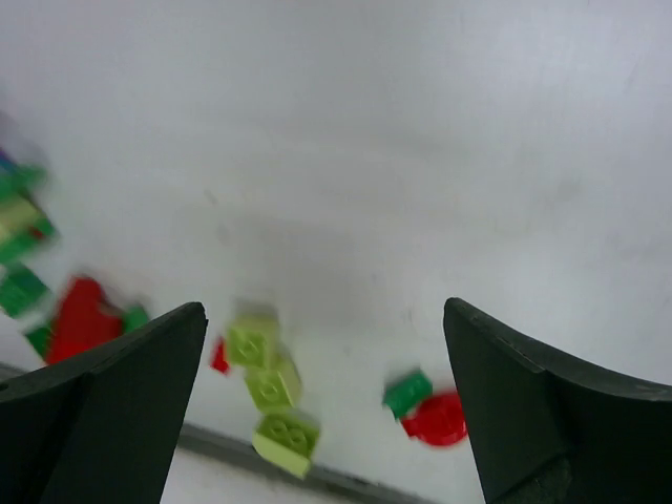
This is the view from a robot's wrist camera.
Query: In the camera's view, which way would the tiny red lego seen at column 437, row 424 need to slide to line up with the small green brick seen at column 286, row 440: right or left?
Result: left
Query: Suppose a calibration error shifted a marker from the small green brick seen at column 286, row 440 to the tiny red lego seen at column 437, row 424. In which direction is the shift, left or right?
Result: right
